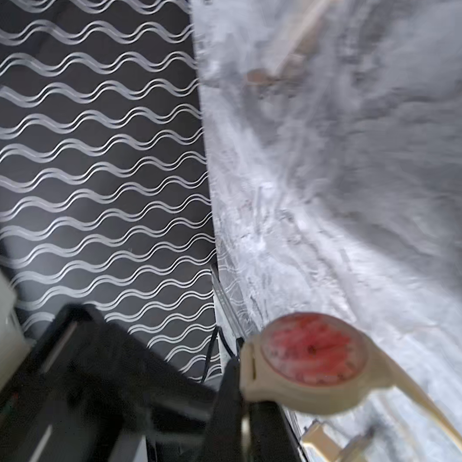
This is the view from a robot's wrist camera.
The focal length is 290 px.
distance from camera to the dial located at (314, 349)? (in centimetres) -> Around 7.8 centimetres.
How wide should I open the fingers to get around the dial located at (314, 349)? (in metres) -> Something like 0.028 metres.
